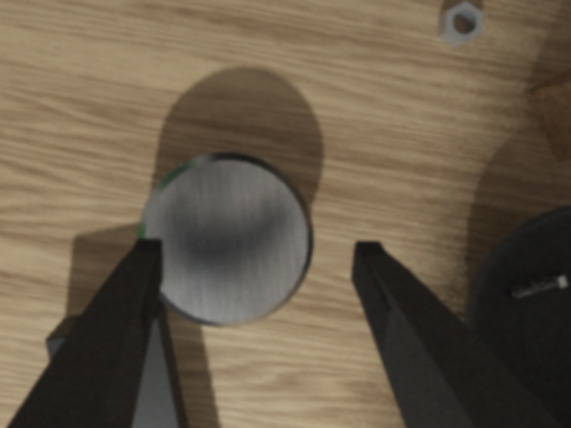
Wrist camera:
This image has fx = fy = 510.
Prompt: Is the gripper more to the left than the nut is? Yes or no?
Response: yes

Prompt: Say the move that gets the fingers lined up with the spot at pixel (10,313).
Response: 0.125 metres to the left, 0.082 metres down

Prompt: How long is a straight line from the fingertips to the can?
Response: around 0.080 metres

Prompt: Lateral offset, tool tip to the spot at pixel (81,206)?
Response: 0.088 metres to the left

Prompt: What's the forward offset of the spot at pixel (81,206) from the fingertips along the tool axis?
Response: around 0.107 metres

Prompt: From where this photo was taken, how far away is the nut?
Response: around 0.274 metres

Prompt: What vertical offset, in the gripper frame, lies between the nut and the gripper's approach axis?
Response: 0.066 metres up

